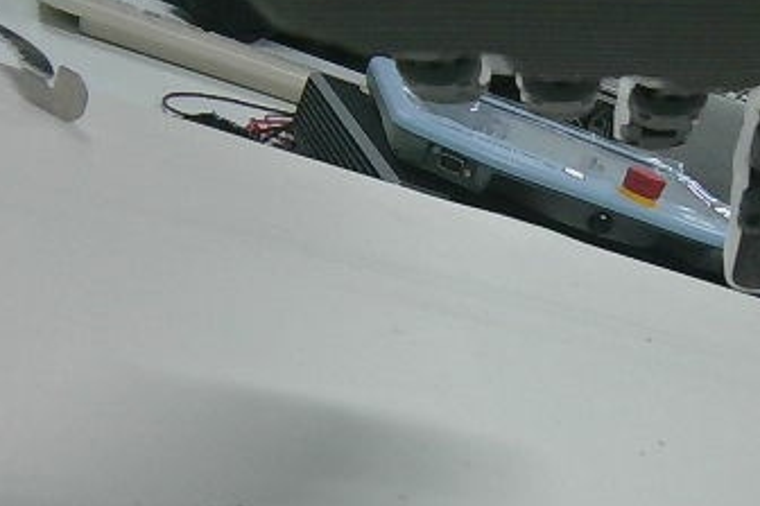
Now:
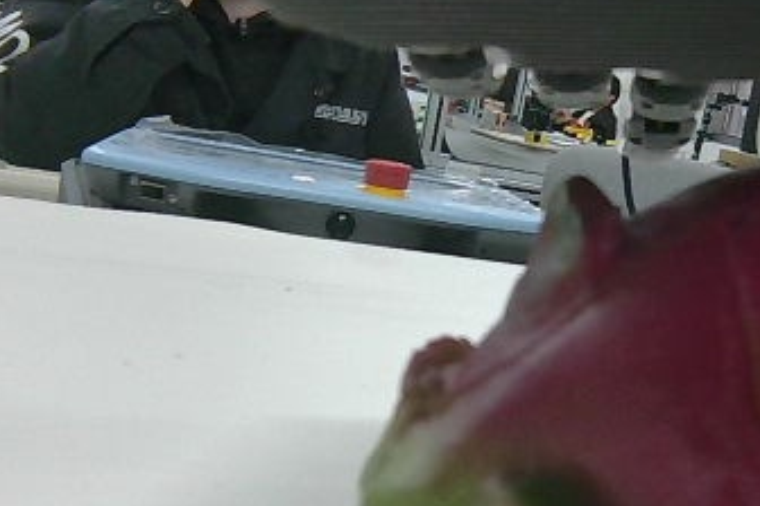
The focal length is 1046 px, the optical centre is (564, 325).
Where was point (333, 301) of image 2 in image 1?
[670, 349]
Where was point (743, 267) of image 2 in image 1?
out of view
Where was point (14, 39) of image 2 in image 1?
out of view
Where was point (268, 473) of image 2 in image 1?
out of view
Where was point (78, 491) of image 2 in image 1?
out of view
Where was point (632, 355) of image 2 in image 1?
out of view
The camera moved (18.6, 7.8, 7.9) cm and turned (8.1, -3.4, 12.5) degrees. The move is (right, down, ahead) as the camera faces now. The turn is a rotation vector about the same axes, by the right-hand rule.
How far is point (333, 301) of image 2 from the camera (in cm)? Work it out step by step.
In image 1: (670, 349)
Lens distortion: small
With the camera's turn undone = (670, 349) rotated by (-8.1, 3.4, -12.5) degrees = (753, 467)
Parallax in x = 753 - 333 = 420 px
Pixels from centre = 753 - 564 = 189 px
Depth = (focal length * move right - pixels from centre * move ahead) / parallax = (1046 * 18.6 - 189 * 7.9) / 420 = (19455.6 - 1493.1) / 420 = 17962.5 / 420 = 42.8 cm
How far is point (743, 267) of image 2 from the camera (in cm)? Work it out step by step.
In image 1: out of view, so can't triangulate
Estimated depth ~ 8.6 cm
